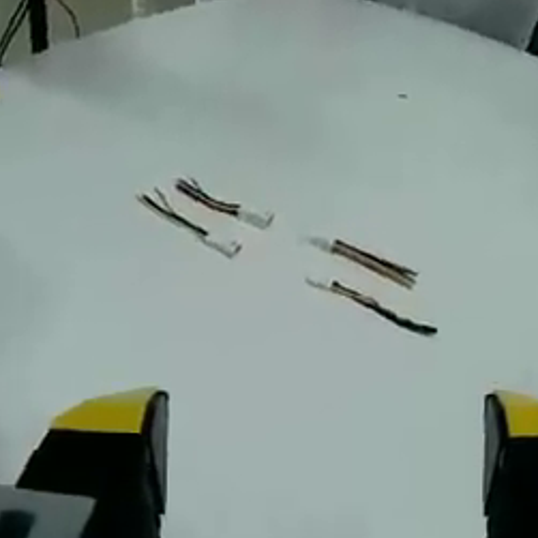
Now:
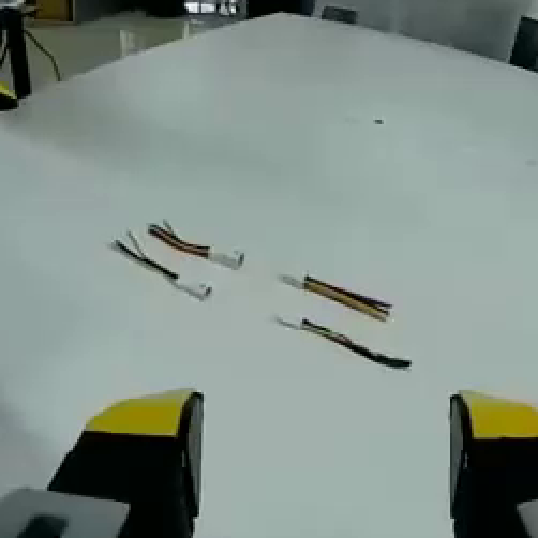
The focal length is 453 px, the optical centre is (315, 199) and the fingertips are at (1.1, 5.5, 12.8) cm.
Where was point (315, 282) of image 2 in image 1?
[344, 246]
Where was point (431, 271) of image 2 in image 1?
[455, 243]
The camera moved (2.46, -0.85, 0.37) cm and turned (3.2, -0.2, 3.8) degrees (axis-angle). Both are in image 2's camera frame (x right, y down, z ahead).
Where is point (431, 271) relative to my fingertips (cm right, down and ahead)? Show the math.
Match in image 1: (455, 243)
Lens distortion: small
Without the rotation = (455, 243) rotated by (-3.2, 0.2, -3.8) degrees = (461, 259)
Shift in x = 461 - 431 = 30 px
Pixels from centre = 461 - 315 = 146 px
Depth = (focal length * move right - pixels from centre * move ahead) / shift = (453 * 2.46 - 146 * 0.37) / 30 = (1114.38 - 54.02) / 30 = 1060.36 / 30 = 35.3 cm
Right of the camera ≈ 9.4 cm
Down from the camera ≈ 5.8 cm
From the fingertips = (right, down, depth) - fingertips = (9.4, 5.8, 35.3) - (1.1, 5.5, 12.8) = (8.3, 0.3, 22.5) cm
If I closed now, would that point be between the fingertips? no
